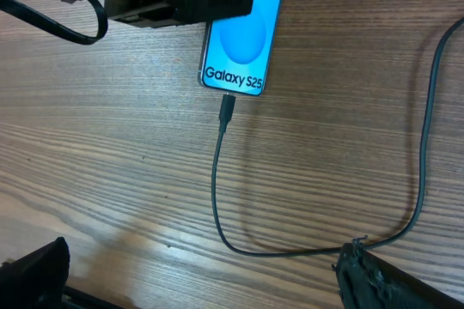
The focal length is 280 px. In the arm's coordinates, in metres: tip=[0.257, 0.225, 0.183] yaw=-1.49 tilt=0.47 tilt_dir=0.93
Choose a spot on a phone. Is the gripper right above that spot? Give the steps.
Phone: at (239, 37)
Going straight down, the gripper lands at: (274, 166)
Gap right in the picture ≈ -0.029 m
Gap up in the picture ≈ 0.117 m
Picture right, in the arm's axes = (cos(yaw), sin(yaw)) = (cos(-1.49), sin(-1.49)) = (0.081, -0.997)
Picture up, in the arm's axes = (-sin(yaw), cos(yaw)) = (0.997, 0.081)
Move = gap right · picture right + gap up · picture up = -0.029 · (0.081, -0.997) + 0.117 · (0.997, 0.081) = (0.114, 0.038) m
New position = tip + move = (0.257, 0.225) + (0.114, 0.038) = (0.371, 0.263) m
Distance to move = √(0.114² + 0.038²) = 0.120 m
Lined up (within 0.02 m)? 0.120 ≥ 0.02, so no
